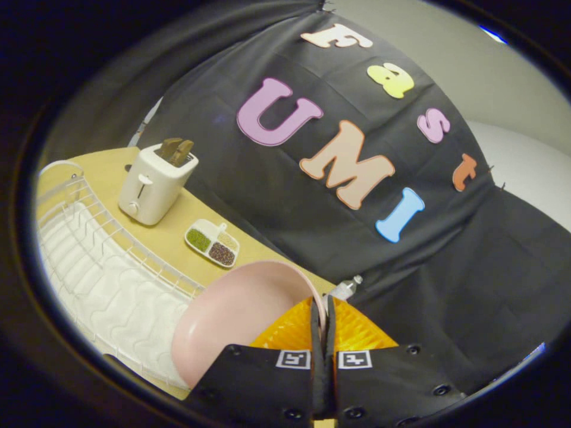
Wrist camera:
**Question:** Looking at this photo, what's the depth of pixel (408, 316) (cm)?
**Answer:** 79.0 cm

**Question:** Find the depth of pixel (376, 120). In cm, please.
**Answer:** 74.4 cm

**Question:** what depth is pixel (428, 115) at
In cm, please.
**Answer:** 72.5 cm

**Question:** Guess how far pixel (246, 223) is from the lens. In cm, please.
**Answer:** 89.2 cm

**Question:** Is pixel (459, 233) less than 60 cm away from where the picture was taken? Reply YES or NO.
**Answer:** NO

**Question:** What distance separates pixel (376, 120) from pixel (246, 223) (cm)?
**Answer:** 82.6 cm

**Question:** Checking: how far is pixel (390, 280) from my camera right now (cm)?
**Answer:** 94.9 cm

